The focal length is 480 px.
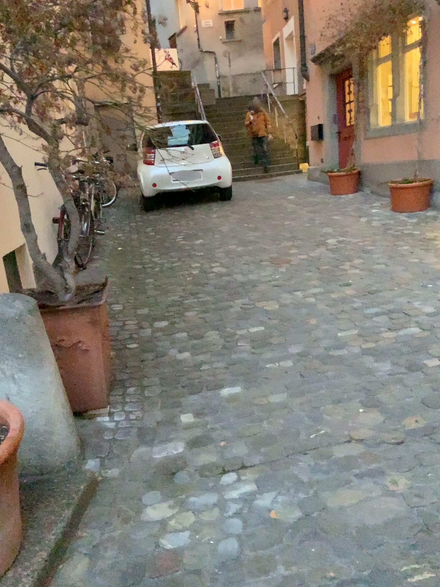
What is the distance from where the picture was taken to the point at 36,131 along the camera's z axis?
5.10 feet

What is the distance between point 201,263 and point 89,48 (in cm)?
319

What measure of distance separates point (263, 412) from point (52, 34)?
1.76 meters

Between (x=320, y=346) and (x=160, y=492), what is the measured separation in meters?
1.40

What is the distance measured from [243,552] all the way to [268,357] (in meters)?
1.40

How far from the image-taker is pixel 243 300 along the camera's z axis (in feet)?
12.5

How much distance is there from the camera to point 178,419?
2.34 meters

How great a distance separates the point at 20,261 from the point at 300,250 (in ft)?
8.77

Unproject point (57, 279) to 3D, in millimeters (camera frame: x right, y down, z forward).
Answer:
(-789, -36, 2361)

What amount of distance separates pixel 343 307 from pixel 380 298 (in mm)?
296

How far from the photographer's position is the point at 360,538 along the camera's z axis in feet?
5.01

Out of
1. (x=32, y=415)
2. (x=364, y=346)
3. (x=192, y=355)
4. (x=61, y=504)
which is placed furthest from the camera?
(x=192, y=355)

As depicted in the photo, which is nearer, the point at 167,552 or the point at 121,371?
the point at 167,552

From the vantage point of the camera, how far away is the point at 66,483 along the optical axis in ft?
6.11

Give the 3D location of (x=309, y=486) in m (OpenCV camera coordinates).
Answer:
(0.33, 0.73, 1.77)

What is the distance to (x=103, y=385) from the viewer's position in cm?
246

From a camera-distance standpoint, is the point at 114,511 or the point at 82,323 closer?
the point at 114,511

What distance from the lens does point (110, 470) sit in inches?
79.6

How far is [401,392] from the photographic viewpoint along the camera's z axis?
7.58 ft

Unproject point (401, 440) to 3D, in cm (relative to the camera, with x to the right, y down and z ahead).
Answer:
(74, 62, 197)

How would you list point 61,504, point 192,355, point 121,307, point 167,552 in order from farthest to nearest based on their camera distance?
point 121,307 > point 192,355 > point 61,504 > point 167,552

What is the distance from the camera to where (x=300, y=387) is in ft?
8.13
